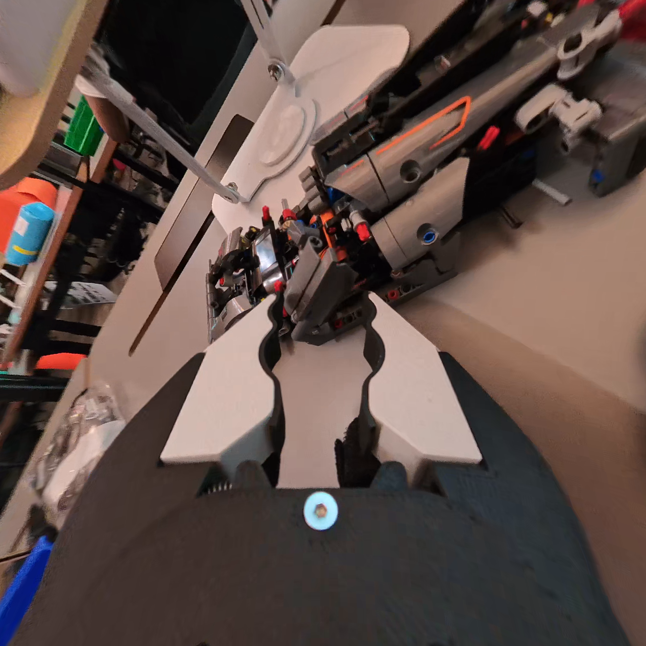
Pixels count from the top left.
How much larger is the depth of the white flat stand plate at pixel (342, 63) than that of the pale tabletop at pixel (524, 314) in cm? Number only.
12.3

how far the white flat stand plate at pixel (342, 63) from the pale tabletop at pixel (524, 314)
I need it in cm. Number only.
27.3

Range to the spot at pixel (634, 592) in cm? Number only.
8.8

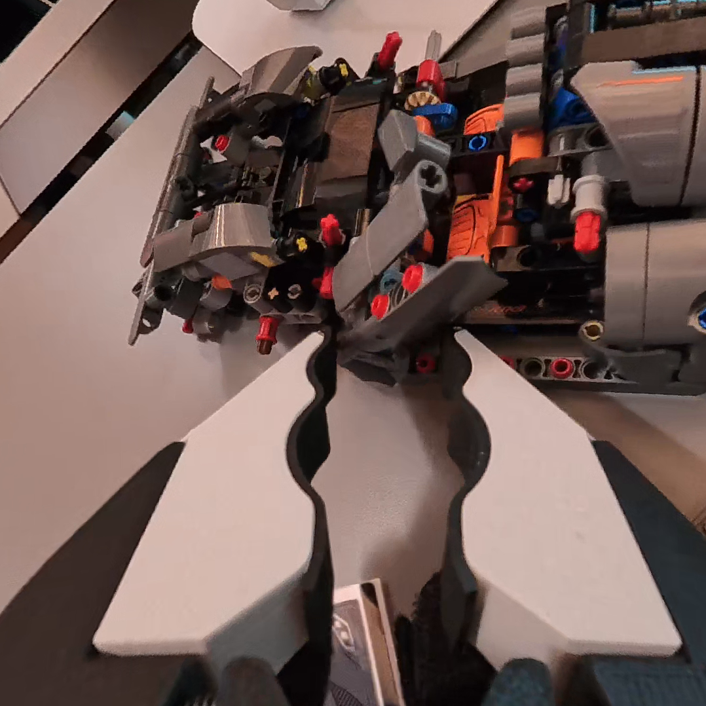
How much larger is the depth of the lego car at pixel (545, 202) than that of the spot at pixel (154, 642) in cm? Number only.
6.4

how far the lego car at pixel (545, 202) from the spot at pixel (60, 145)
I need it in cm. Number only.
30.6

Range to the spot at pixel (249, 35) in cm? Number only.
27.6

